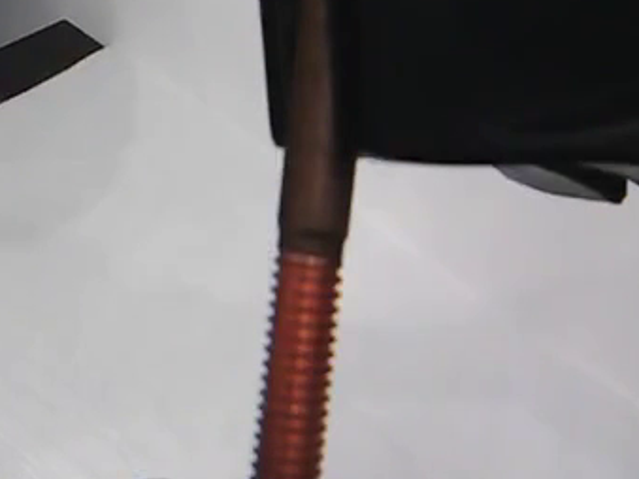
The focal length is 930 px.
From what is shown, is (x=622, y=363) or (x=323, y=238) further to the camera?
(x=622, y=363)

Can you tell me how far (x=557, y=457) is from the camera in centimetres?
53.1

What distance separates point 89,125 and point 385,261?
22.9 cm

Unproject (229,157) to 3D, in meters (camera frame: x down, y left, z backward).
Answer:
(-0.060, 0.066, -0.674)

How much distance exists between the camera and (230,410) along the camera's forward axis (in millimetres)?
473

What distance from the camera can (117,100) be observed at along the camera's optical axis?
69.3 centimetres

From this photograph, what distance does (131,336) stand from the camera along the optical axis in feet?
1.612

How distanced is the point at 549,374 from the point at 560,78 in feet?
1.695

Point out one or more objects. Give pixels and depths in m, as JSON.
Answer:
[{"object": "rusty-brown bolt", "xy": [296, 374], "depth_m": 0.103}]

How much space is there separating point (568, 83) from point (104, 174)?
0.535 m

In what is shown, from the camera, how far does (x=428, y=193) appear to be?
637 mm

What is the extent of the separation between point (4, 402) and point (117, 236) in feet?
0.516

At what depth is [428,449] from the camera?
0.502 meters

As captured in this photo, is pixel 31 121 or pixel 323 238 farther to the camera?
pixel 31 121

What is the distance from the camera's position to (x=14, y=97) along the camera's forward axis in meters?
0.653

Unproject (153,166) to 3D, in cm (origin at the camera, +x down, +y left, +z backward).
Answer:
(-5.0, 11.4, -63.5)

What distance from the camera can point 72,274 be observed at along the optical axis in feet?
1.700
